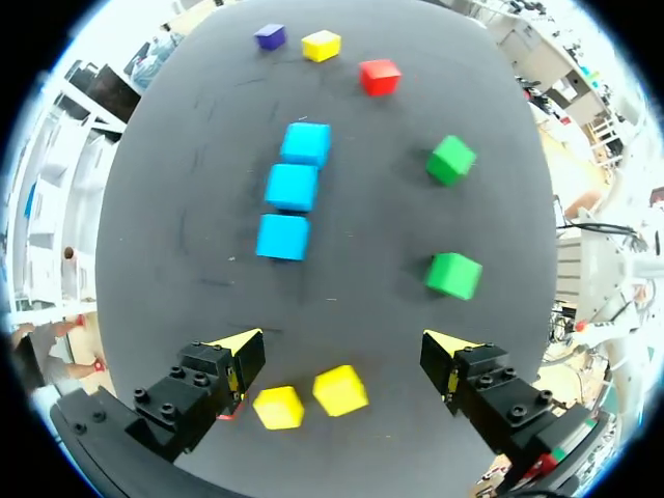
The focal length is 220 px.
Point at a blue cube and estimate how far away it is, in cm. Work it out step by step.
Location: (282, 233)
Endpoints: (280, 258), (285, 216)
Apparent size = √((285 - 280)² + (258 - 216)²) = 42 px
Actual size ≈ 3.0 cm
Distance = focal length × actual size / apparent size = 220 × 3.0 / 42 = 15.7 cm
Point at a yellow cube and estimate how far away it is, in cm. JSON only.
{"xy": [339, 391], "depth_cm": 14.6}
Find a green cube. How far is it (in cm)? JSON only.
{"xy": [454, 274], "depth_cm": 15.1}
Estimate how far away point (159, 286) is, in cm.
17.1
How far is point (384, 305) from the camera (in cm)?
17.8
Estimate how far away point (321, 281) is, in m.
0.18
